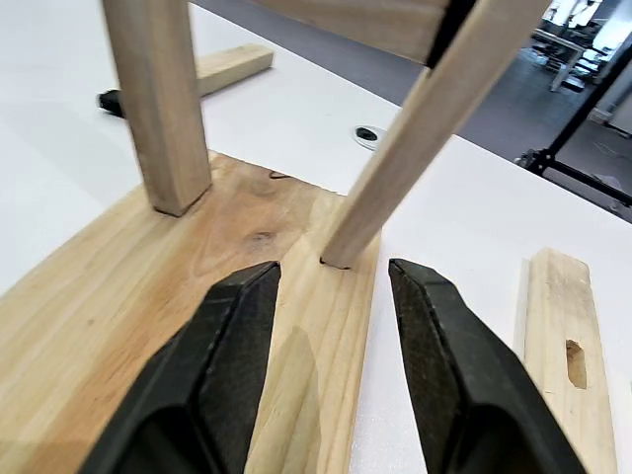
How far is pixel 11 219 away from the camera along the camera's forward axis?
166mm

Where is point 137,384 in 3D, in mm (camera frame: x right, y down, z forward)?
(-36, 25, 56)

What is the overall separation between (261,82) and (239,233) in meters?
0.307

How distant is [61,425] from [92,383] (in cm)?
1.3

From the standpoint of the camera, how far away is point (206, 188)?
0.577ft

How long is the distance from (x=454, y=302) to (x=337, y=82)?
466 millimetres

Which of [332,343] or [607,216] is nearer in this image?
[332,343]

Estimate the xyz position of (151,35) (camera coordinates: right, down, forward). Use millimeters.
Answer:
(-66, -81, 112)

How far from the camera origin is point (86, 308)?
0.116 meters

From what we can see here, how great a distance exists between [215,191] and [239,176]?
0.022 m

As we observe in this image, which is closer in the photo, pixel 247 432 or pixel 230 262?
pixel 247 432

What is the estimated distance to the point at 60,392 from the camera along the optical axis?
0.098m

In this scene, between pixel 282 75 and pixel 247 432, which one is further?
pixel 282 75

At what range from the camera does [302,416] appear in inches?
4.29

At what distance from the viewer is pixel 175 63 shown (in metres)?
0.126

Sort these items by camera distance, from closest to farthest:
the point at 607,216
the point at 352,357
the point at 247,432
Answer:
the point at 247,432
the point at 352,357
the point at 607,216

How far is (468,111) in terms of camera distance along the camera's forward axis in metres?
0.109

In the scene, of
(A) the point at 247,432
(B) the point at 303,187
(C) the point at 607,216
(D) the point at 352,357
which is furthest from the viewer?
(C) the point at 607,216

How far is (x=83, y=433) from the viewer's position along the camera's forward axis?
92mm

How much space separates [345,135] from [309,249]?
0.711 ft

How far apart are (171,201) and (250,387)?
0.372 feet

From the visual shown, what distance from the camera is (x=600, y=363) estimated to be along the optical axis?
167mm

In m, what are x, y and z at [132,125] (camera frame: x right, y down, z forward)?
(-0.087, -0.056, 0.133)
